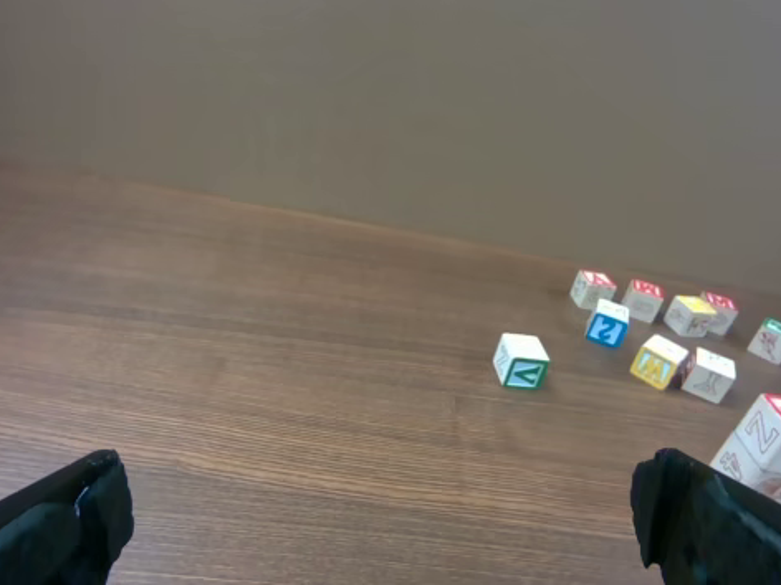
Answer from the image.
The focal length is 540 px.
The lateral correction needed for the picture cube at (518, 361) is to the right.
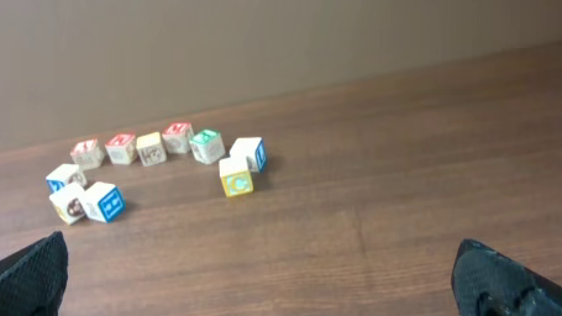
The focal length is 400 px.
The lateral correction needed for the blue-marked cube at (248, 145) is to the left.
